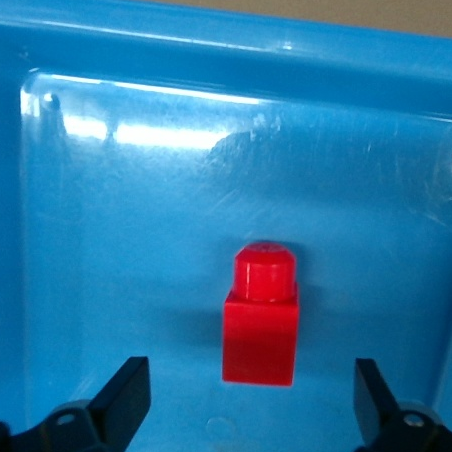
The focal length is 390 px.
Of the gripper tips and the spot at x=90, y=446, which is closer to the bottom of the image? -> The spot at x=90, y=446.
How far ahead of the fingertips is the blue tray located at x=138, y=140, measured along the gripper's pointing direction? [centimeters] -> Approximately 1.5 centimeters.
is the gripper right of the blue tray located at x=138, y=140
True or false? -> True.
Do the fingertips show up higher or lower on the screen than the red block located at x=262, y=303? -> Lower.
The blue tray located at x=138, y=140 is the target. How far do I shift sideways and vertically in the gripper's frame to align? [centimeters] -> 5.0 centimeters to the left, then 10.5 centimeters up.
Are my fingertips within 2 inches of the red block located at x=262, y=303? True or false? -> True.
